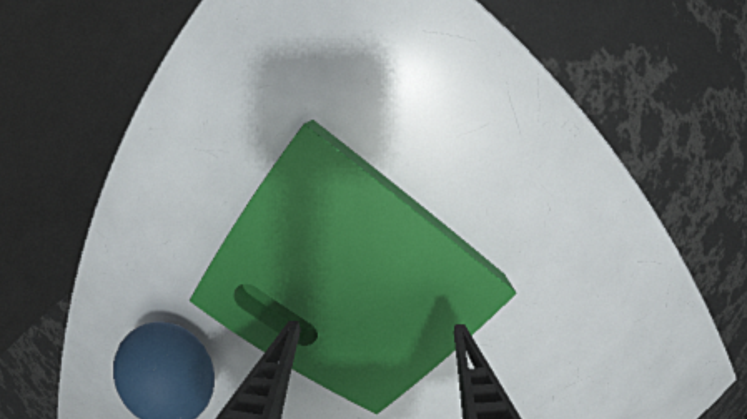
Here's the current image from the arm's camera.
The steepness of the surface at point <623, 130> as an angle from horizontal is 0°.
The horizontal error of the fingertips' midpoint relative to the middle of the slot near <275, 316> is 5.7 cm.
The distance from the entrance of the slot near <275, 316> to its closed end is 1.5 cm.
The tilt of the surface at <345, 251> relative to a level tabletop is 0°.
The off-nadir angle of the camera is 18°.
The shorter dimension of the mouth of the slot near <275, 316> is 1.8 cm.
